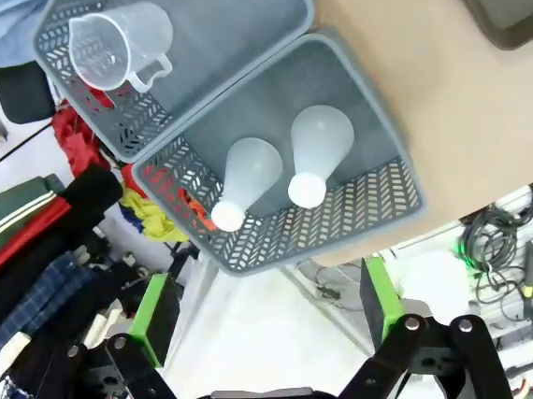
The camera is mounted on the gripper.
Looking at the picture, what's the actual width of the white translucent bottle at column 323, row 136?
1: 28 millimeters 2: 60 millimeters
2
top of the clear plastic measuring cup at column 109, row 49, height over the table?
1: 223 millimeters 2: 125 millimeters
2
